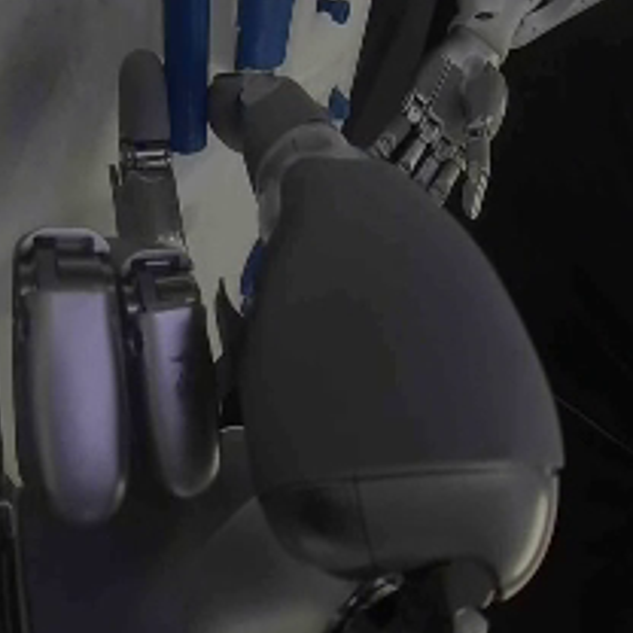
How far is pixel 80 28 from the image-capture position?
0.337 feet

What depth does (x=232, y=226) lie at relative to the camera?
26.8 cm

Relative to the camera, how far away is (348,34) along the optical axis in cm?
30.2

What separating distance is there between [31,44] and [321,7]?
0.619 feet

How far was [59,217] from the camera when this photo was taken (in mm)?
136

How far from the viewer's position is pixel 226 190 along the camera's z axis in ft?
0.769

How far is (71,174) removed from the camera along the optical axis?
0.430ft

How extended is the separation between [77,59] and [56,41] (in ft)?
0.037

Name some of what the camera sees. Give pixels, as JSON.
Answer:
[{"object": "bar", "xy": [190, 34]}]

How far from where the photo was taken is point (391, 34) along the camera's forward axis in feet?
1.410

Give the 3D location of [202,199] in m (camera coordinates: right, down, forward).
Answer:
(-0.060, -0.049, 0.207)

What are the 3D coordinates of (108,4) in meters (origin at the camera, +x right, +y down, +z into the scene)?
(-0.069, -0.084, 0.107)

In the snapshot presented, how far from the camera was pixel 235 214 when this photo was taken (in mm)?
264
